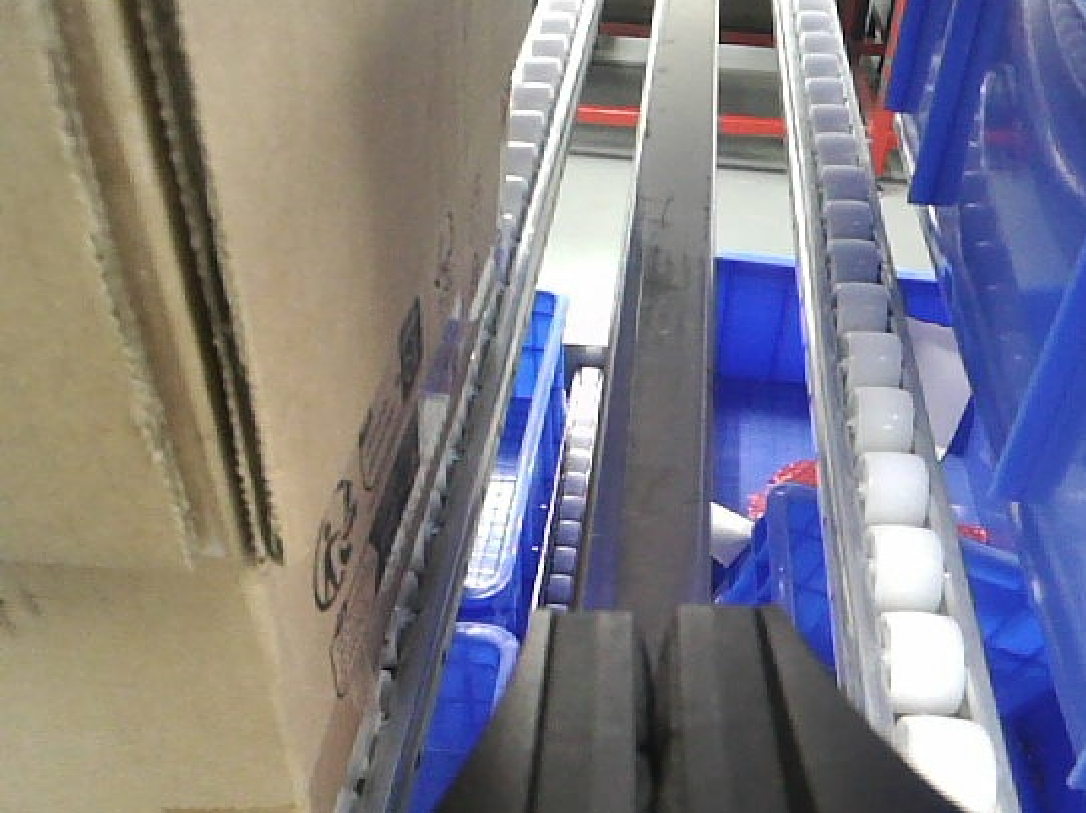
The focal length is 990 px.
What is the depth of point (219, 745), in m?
0.214
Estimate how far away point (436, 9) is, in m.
0.281
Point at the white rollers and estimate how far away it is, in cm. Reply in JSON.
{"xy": [884, 462], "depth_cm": 37.3}
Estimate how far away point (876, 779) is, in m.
0.077
